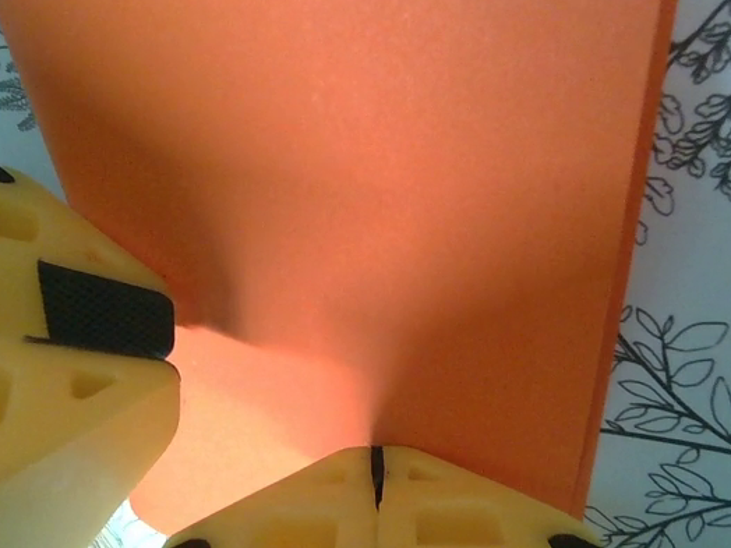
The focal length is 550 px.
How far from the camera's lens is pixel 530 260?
2.63 inches

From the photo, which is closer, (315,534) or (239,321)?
(315,534)

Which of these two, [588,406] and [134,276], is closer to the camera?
[588,406]

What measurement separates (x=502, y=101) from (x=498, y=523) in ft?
0.17

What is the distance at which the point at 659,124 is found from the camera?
59 millimetres

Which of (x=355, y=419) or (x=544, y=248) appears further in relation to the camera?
(x=355, y=419)

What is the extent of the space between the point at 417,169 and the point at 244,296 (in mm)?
38

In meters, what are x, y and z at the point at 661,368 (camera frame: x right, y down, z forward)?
(0.037, 0.012, 0.068)

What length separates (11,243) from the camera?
0.08 meters

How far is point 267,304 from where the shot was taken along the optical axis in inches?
3.48

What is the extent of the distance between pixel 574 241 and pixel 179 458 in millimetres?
94

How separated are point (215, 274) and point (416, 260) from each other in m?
0.04

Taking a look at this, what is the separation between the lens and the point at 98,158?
0.10m

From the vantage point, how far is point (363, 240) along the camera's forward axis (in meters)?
0.08

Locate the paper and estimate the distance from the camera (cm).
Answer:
(381, 183), 7.2 cm

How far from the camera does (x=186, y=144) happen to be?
0.08m

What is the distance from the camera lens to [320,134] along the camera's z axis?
0.07 metres

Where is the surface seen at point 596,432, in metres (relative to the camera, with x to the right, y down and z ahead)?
(0.032, 0.022, 0.074)
